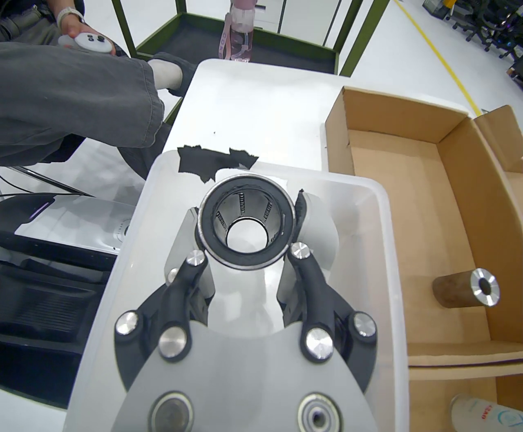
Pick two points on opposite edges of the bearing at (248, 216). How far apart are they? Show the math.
Actual size ≈ 5.3 cm
Opposite edges: (223, 265), (269, 179)
Apparent size = sqrt((269 - 223)^2 + (265 - 179)^2) = 98 px
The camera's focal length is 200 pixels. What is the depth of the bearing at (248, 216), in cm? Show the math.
Depth = focal length * actual size / apparent size = 200 * 5.3 / 98 = 10.8 cm
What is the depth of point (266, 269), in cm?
22.6
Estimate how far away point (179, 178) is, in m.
0.189
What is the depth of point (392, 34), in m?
1.965
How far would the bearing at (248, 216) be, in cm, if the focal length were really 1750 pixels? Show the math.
Depth = focal length * actual size / apparent size = 1750 * 5.3 / 98 = 94.6 cm
